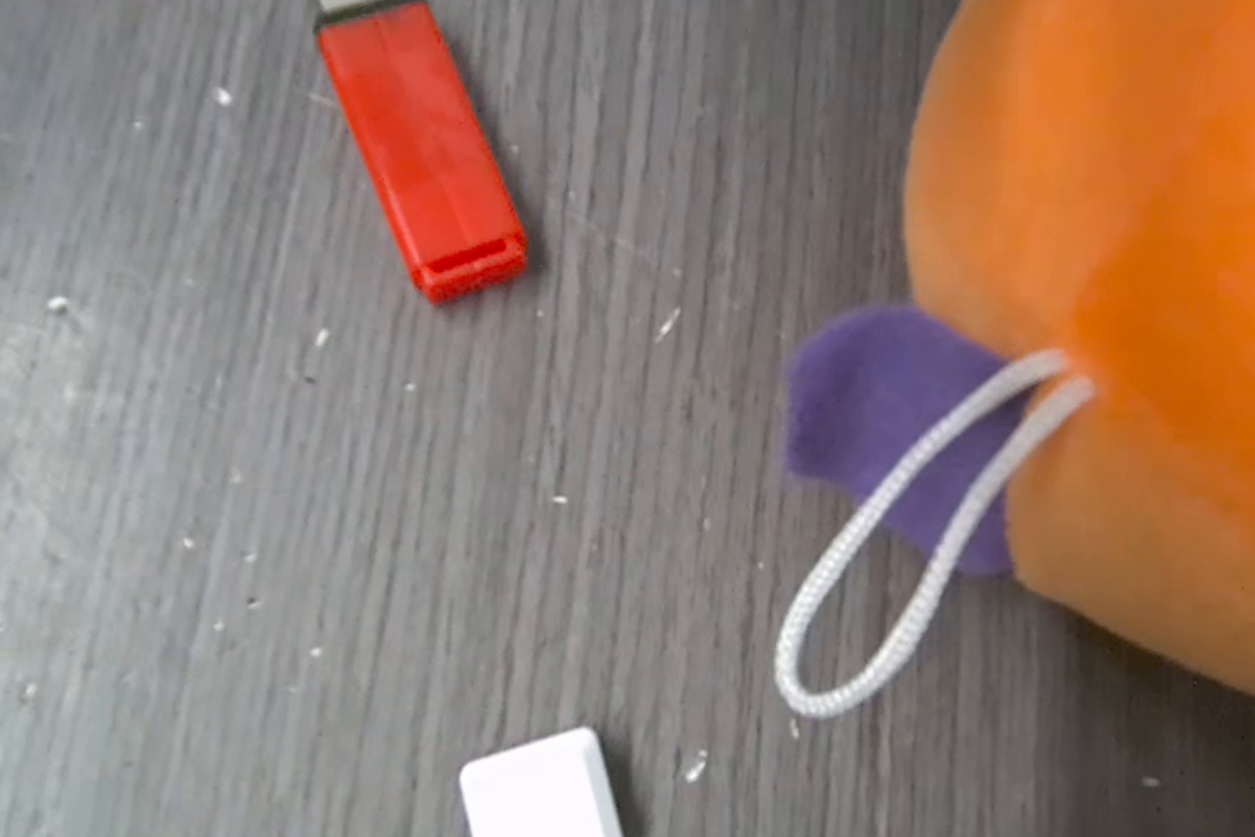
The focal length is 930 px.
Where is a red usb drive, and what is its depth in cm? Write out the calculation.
Position in the image: (384, 50)
Opposite edges: (352, 131), (463, 85)
Size in pixels = sqrt((463 - 352)^2 + (131 - 85)^2) = 120 px
Real size: about 1.7 cm
Depth = focal length * real size / size in pixels = 930 * 1.7 / 120 = 13.2 cm
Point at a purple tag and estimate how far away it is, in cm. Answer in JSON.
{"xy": [891, 366], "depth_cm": 9.8}
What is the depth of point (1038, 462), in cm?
9.4
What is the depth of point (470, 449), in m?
0.133
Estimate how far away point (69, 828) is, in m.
0.115
